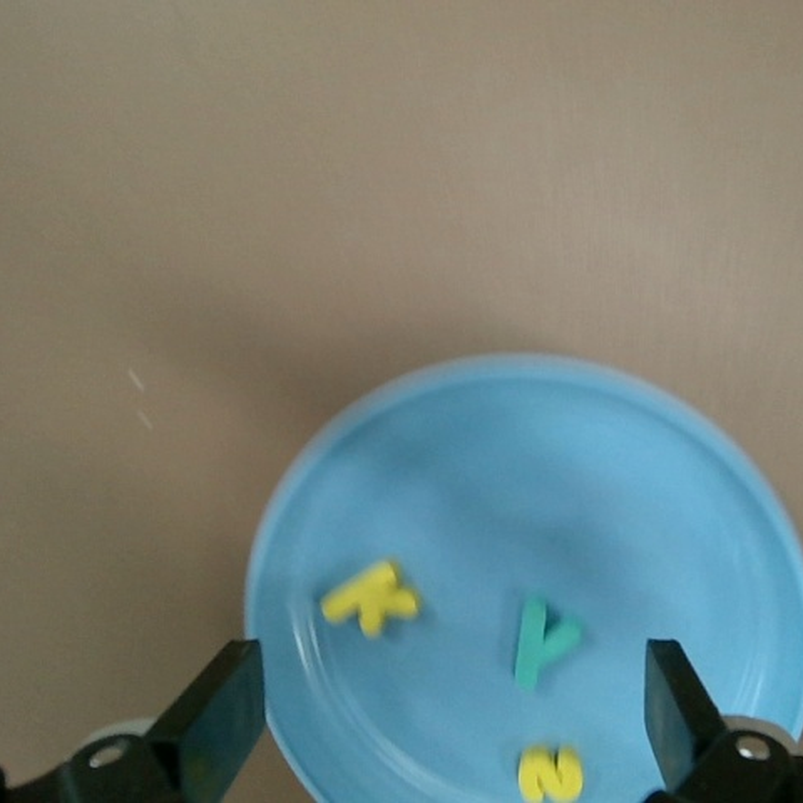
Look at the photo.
the blue plate at (512, 477) alignment move from the tool axis	Right 0.6 in, then up 1.2 in
the blue plate at (512, 477) forward distance from tips along the tool axis	3.0 in
